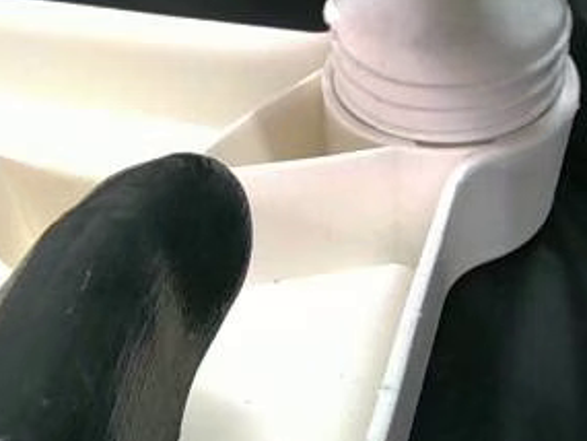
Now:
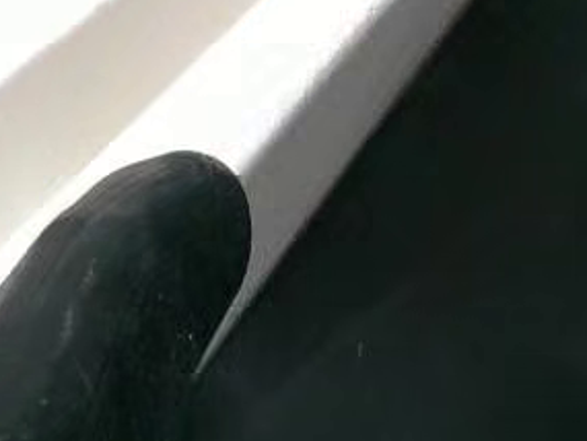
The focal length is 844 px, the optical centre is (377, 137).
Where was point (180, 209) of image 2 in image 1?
on the gripper
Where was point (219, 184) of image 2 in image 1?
on the gripper
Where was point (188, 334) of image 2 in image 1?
on the gripper
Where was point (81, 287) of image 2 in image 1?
on the gripper
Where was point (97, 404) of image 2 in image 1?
on the gripper
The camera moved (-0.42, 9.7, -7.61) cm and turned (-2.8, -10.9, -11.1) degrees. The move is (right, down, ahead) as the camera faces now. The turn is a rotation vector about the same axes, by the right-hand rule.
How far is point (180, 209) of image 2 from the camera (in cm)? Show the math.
Same point in image 1: it moves with the camera, so can't triangulate
Estimated depth ≈ 8.4 cm
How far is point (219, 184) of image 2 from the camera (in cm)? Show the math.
Same point in image 1: it moves with the camera, so can't triangulate
Estimated depth ≈ 9.5 cm
